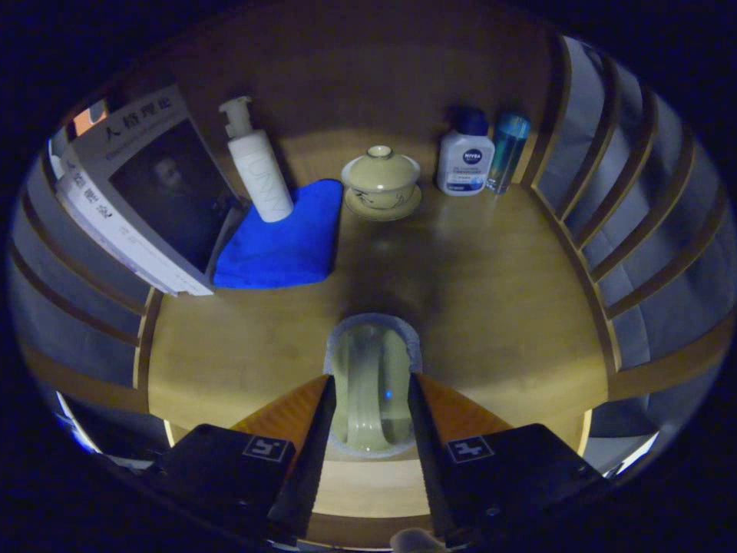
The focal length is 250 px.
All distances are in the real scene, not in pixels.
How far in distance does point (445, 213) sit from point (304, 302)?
0.190m

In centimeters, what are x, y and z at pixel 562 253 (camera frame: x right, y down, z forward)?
(22.6, -3.2, 22.2)

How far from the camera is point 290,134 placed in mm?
219

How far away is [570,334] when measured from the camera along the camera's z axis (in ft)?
0.567

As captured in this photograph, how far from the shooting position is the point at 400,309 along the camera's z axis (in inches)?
8.35

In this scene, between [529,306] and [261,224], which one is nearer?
[529,306]

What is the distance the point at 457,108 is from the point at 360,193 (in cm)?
15.7

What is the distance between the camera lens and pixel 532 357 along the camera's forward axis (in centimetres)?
17.0

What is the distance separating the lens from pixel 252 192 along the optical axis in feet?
0.783

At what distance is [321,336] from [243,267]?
11.7 cm

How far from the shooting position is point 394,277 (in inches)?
9.03

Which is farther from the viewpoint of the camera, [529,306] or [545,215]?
[545,215]

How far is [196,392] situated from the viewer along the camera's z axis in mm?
180

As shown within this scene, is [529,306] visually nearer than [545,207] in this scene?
Yes

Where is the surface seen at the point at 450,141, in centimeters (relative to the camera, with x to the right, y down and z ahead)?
(8.4, -16.3, 21.2)

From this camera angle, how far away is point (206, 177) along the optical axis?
0.223 meters

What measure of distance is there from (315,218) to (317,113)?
0.137 meters

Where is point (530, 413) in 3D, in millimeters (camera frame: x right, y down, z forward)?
(136, 134, 143)

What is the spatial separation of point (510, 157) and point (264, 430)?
1.171 ft

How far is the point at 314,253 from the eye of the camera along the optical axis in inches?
9.43

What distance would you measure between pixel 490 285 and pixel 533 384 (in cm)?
11.6
